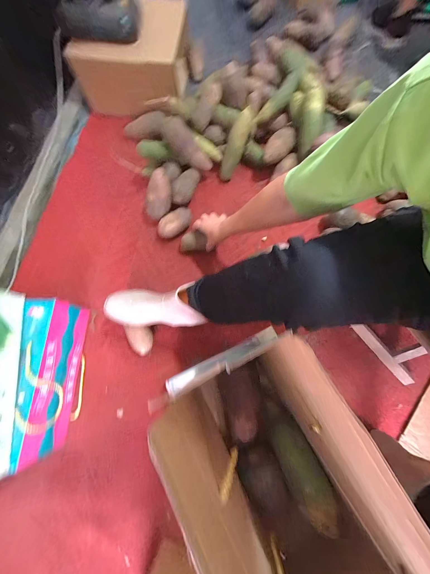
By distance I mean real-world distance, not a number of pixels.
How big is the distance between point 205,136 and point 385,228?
2.212ft

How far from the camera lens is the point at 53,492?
495mm

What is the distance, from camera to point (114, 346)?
599mm

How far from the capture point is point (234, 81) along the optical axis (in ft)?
2.32

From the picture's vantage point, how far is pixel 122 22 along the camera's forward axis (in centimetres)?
69.6

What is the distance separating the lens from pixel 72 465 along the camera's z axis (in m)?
0.52

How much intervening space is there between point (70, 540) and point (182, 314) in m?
0.57

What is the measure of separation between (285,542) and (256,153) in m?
1.00

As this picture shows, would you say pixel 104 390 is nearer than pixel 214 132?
Yes

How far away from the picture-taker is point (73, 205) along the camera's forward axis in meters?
0.76

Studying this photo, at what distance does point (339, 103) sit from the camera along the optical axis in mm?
666

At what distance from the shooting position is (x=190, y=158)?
68.5 centimetres

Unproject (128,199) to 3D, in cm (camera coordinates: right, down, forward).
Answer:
(-30.4, -30.9, 74.5)

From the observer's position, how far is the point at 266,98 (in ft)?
2.29

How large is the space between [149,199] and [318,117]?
1.914 feet

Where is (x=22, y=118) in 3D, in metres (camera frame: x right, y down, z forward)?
(-0.653, -0.569, 0.715)

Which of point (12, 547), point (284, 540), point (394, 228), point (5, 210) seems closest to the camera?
point (394, 228)

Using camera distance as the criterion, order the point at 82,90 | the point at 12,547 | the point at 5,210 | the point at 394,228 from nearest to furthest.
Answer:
the point at 394,228, the point at 12,547, the point at 5,210, the point at 82,90

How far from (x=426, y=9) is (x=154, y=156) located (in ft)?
4.32

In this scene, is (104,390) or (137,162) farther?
(137,162)

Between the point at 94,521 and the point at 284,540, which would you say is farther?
the point at 94,521

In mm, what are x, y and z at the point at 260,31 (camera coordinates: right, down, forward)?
(212, -1194, 989)

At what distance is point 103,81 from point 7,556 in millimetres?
1355
